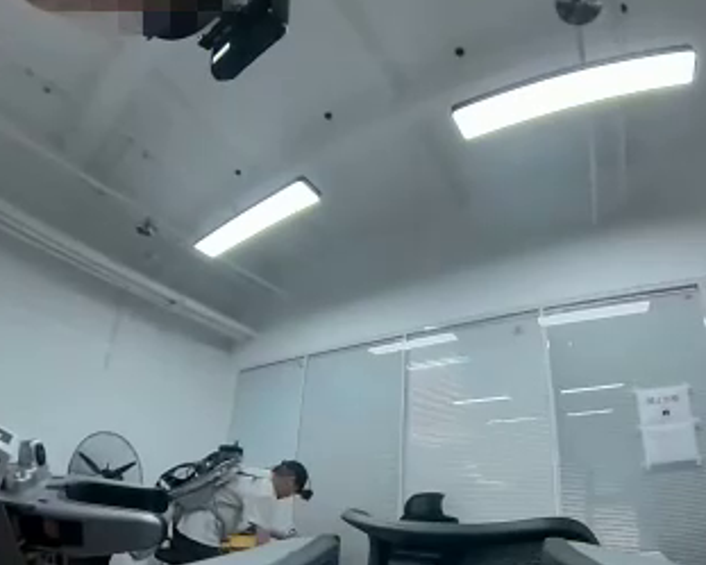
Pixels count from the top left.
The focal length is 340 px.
range to the spot at pixel (266, 191) (feet): 10.3
the spot at pixel (141, 432) ↔ the spot at pixel (266, 191) distance (feet): 7.5
range the spot at pixel (473, 493) to the spot at pixel (520, 194) (feet): 7.5
the spot at pixel (364, 357)-the spot at pixel (473, 493) closer to camera: spot at pixel (473, 493)
the spot at pixel (639, 536) vs the spot at pixel (373, 209) nearer: spot at pixel (639, 536)
depth at the spot at pixel (520, 194) (feet): 8.5
viewer distance to the spot at pixel (141, 432) (feet): 8.7
